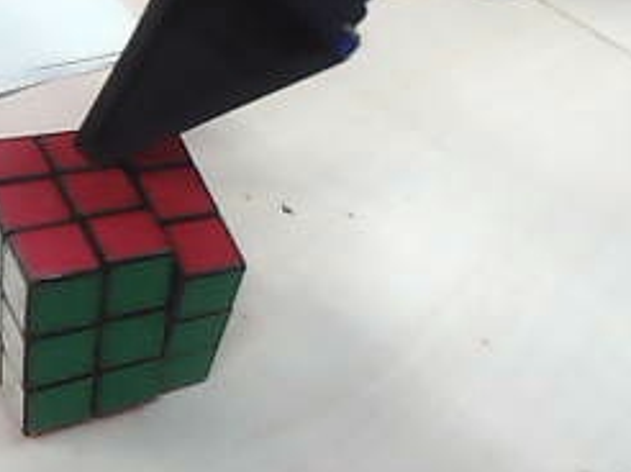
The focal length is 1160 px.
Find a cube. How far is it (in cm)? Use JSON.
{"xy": [101, 265], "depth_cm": 28.5}
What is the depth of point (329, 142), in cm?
44.8
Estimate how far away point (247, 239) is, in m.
0.40
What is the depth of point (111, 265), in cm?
28.6
